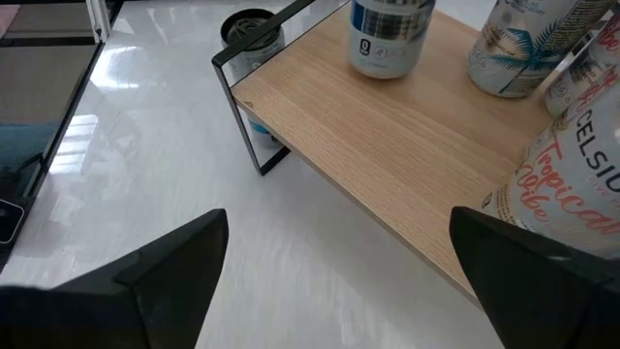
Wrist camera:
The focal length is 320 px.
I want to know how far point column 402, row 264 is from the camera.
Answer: Its depth is about 13 inches.
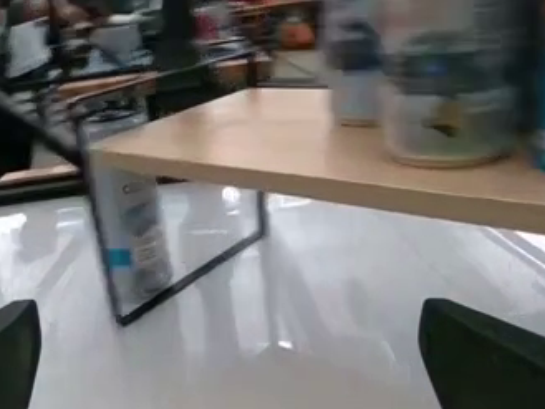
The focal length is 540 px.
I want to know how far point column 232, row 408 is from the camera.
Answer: Its depth is about 13 inches.
